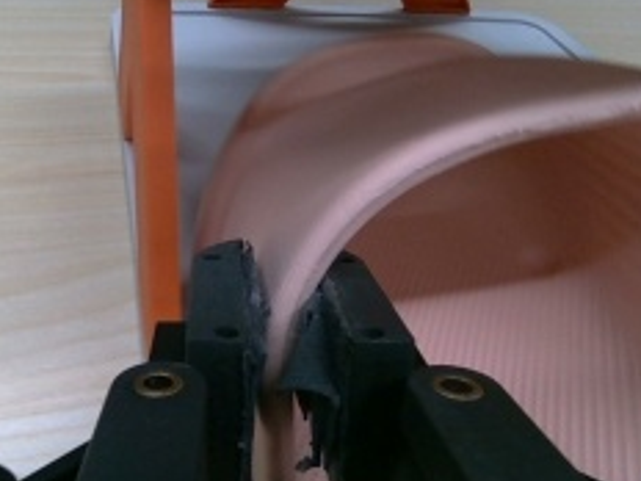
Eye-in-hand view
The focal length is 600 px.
<question>How do the surface at [332, 9] and the surface at [252, 302] compare, which is closer to the camera?</question>
<answer>Pretty sure it's the surface at [252, 302].</answer>
<question>I want to know how far the surface at [62, 34] is from the camera. In metres, please. A rough figure will do.</question>
<answer>The camera is 0.28 m from the surface at [62, 34].</answer>
<question>Measure the surface at [332, 9] to the surface at [377, 324], straight line. In metres, please. A rough figure will do.</question>
<answer>Around 0.28 m, point to point.</answer>
<question>I need to know if the surface at [167, 81] is closer than 0.3 m to the camera.</question>
<answer>yes</answer>
<question>What's the distance to the surface at [377, 324] from the camera position (metres)? A rough figure will do.</question>
<answer>The surface at [377, 324] sits about 0.08 m away.</answer>
<question>Estimate depth: the surface at [109, 377]. In metres, please. A rough figure will do.</question>
<answer>Close to 0.15 m.</answer>
<question>What's the camera's distance to the surface at [37, 272] (metres)? A rough figure will do.</question>
<answer>Depth: 0.17 m.</answer>
